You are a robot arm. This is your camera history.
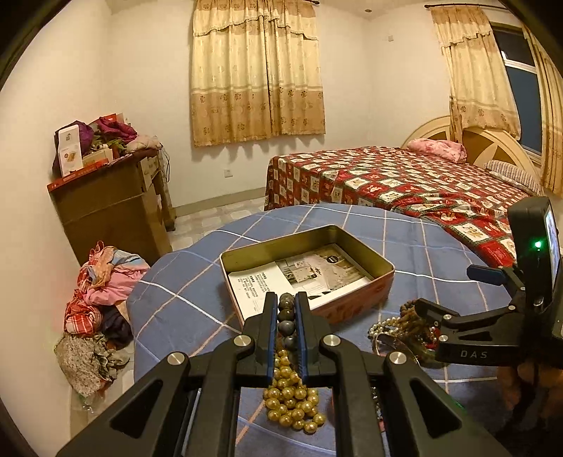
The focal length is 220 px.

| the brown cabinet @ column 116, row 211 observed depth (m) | 0.890 |
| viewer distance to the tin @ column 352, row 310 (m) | 0.238 |
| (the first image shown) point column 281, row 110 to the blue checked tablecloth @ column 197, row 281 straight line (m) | 2.234 |
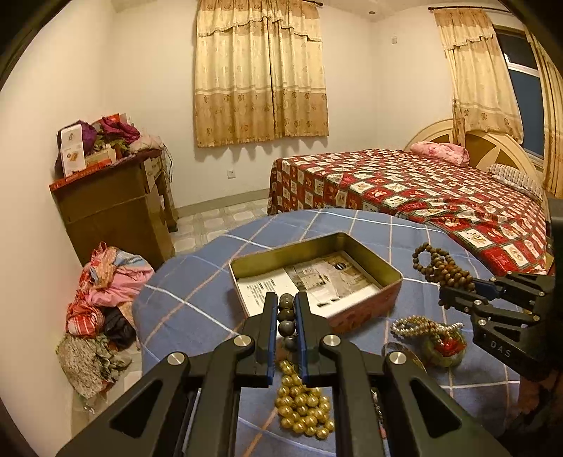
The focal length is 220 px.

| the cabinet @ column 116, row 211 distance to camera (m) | 0.886 |
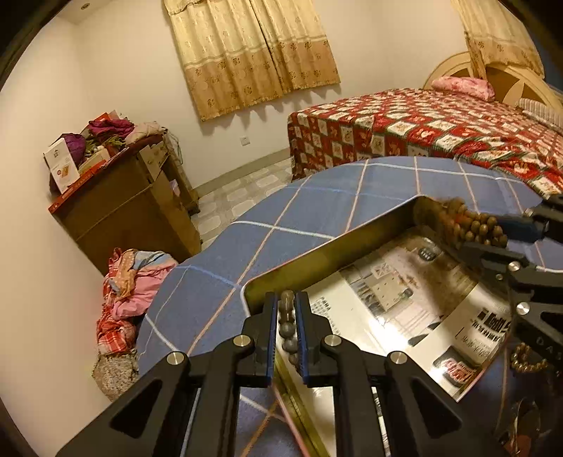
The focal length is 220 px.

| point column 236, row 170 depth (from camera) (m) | 2.122 |
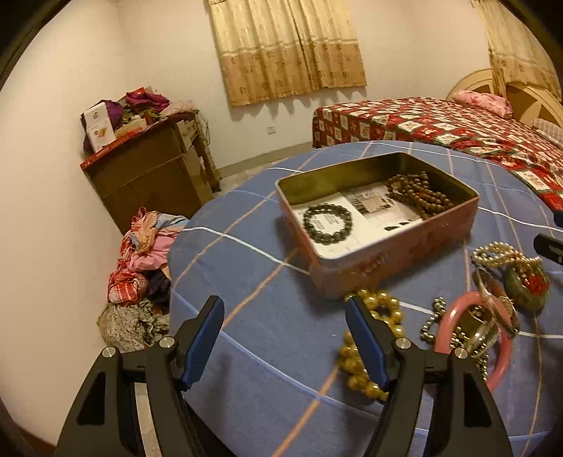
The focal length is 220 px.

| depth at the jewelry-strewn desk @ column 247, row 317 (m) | 0.165 |
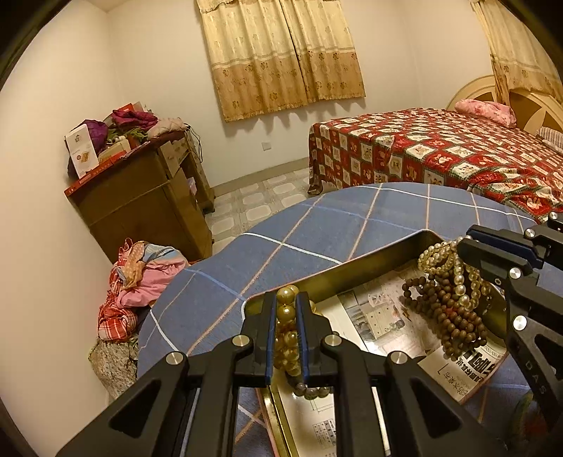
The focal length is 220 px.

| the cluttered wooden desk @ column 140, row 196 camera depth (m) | 0.870 |
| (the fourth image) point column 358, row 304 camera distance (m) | 0.099 |
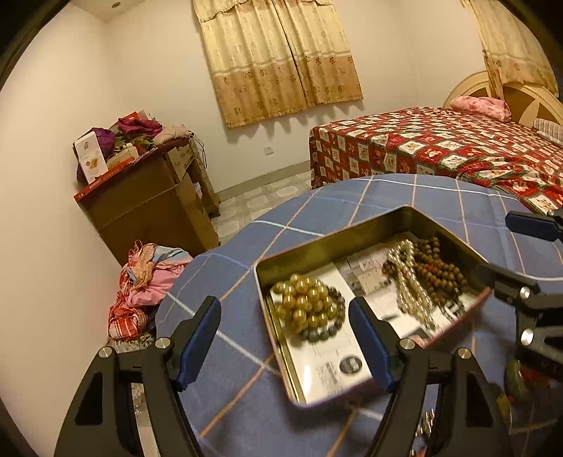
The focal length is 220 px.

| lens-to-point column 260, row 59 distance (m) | 1.510 |
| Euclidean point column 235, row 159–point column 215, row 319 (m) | 2.219 |
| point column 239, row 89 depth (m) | 1.644 |
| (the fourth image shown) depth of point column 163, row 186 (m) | 1.007 |
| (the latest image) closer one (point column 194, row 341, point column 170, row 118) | point column 194, row 341 |
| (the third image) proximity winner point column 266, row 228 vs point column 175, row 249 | point column 266, row 228 |
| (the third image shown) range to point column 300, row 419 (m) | 0.106 |
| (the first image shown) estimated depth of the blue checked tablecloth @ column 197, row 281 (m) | 0.311 |
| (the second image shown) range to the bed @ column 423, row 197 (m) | 0.617 |
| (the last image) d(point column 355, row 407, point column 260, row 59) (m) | 2.344 |
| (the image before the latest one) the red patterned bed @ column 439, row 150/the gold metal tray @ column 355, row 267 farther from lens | red patterned bed |
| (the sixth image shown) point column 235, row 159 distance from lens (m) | 2.083 |
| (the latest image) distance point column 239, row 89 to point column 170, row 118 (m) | 0.718 |
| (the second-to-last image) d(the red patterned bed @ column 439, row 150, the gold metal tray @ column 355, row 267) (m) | 0.578 |
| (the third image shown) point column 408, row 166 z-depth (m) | 0.308 |
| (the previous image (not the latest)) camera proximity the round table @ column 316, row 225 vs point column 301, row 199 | round table @ column 316, row 225 |
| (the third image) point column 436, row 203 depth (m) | 0.170 |
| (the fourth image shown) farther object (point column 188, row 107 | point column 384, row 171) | point column 188, row 107 |
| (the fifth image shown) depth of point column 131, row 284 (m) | 0.786 |
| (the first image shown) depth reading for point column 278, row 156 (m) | 1.443 |
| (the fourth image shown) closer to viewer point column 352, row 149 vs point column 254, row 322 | point column 254, row 322 |
